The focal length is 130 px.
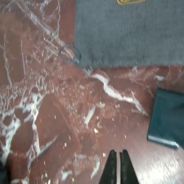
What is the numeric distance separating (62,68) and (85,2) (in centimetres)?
11.8

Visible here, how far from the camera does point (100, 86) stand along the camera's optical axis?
0.227m

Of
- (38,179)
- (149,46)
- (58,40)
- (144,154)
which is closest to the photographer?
(149,46)

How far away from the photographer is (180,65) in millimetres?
175

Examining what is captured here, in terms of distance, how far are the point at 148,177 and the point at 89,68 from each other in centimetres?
19.5

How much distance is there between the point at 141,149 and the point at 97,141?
0.250ft

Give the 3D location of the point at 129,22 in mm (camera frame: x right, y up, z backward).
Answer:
(63, 109, -199)

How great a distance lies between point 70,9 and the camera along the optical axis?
24.5cm

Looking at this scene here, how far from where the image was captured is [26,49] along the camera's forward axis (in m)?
0.286

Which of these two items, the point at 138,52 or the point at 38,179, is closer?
the point at 138,52

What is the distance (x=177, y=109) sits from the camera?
13.9 cm

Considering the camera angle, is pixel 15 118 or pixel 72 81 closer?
pixel 72 81

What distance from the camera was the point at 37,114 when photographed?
278mm

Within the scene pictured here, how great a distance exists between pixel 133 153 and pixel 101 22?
8.48 inches

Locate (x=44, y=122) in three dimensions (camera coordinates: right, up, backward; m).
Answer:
(-0.087, -0.053, -0.273)

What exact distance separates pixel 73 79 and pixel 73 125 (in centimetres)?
8.0

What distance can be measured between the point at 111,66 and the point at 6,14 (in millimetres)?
261

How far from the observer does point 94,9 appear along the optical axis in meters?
0.219

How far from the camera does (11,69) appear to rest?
0.986 feet

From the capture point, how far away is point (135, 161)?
20.7 centimetres

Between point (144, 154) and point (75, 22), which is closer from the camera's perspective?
point (144, 154)

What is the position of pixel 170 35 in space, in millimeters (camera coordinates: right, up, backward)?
(116, 78, -166)

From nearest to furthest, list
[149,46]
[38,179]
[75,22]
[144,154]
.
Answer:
[149,46] → [144,154] → [75,22] → [38,179]
